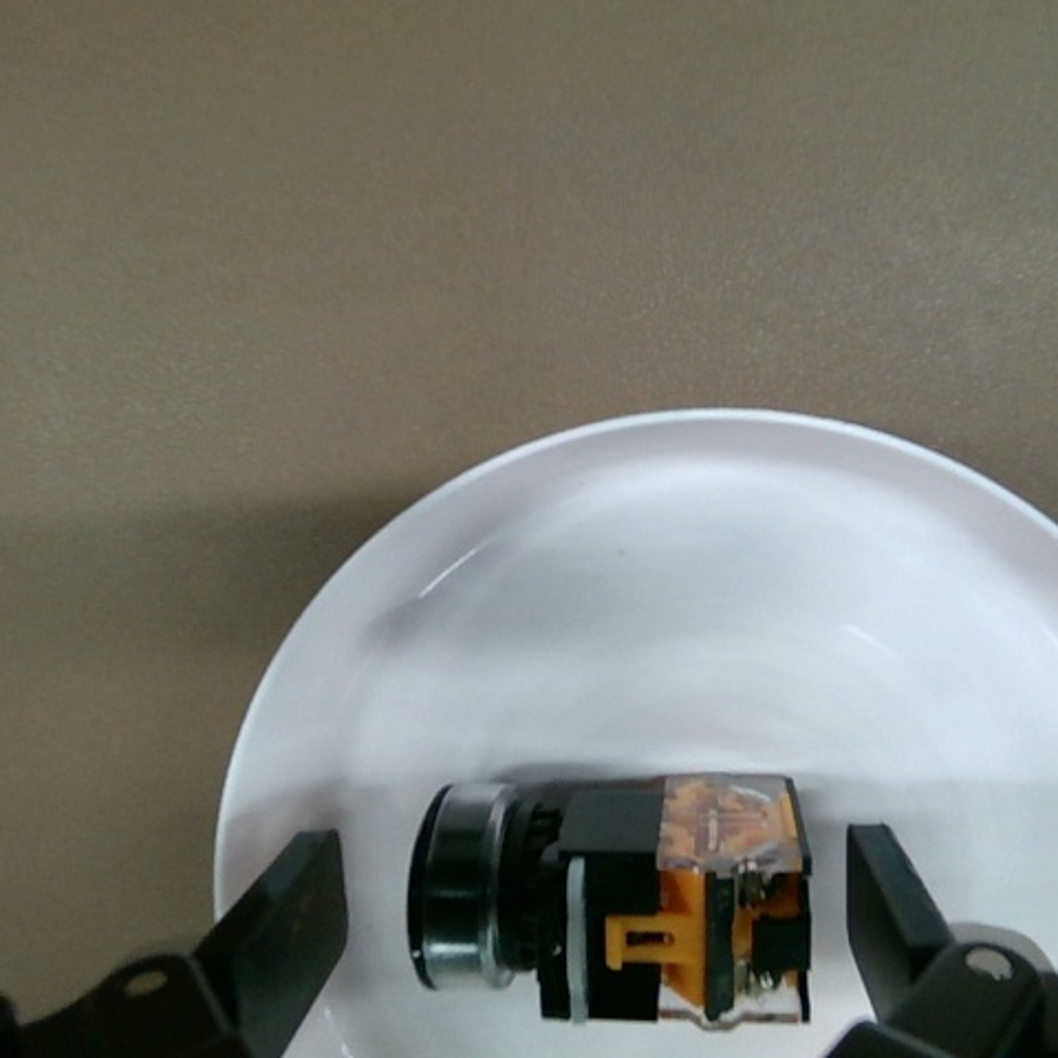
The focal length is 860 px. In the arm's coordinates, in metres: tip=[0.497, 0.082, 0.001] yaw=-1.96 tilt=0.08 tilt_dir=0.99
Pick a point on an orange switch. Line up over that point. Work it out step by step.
Orange switch: at (622, 900)
Where the gripper would land: (594, 843)
Offset right in the image ≈ 0.008 m
Offset up in the image ≈ 0.003 m
Image right, in the arm's axes = (cos(yaw), sin(yaw)) = (cos(-1.96), sin(-1.96)) = (-0.379, -0.925)
Image up, in the arm's axes = (-sin(yaw), cos(yaw)) = (0.925, -0.379)
Move = offset right · image right + offset up · image up = 0.008 · (-0.379, -0.925) + 0.003 · (0.925, -0.379) = (0.000, -0.009) m
Target = tip + move = (0.497, 0.082) + (0.000, -0.009) = (0.497, 0.073) m
Length of the move = √(0.000² + (-0.009)²) = 0.009 m
Already lined up (within 0.02 m)? 0.009 < 0.02, so yes
